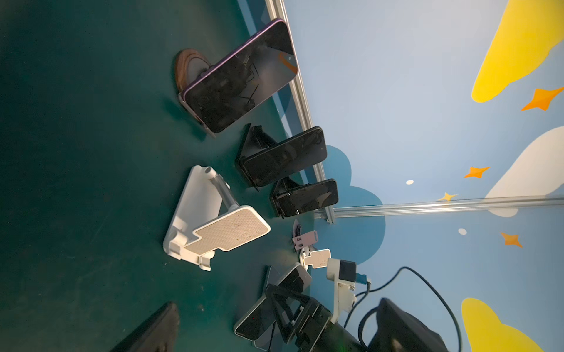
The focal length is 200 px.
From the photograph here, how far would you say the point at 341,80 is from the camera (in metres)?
0.496

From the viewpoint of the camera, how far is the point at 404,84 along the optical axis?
0.483 metres

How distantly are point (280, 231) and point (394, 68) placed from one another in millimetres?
452

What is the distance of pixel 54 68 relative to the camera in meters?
0.139

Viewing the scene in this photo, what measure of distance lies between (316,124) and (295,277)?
430 millimetres

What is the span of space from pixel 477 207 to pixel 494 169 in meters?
0.196

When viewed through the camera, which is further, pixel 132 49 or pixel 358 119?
pixel 358 119

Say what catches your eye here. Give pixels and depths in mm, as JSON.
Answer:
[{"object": "white phone stand", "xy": [219, 232], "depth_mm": 210}]

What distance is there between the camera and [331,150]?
0.675 metres

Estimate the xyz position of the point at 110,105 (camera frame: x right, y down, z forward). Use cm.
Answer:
(-14.4, -6.6, 16.9)

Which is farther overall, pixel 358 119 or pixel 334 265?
pixel 358 119

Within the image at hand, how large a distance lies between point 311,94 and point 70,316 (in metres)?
0.563

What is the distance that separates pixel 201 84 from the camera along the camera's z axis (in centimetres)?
22.1

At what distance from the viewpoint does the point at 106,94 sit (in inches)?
6.57

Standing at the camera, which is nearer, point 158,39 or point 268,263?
point 158,39

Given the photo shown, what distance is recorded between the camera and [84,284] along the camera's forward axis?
14.6 centimetres

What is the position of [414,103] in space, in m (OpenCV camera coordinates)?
(0.354, -0.206, 0.512)

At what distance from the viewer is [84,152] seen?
0.151 meters
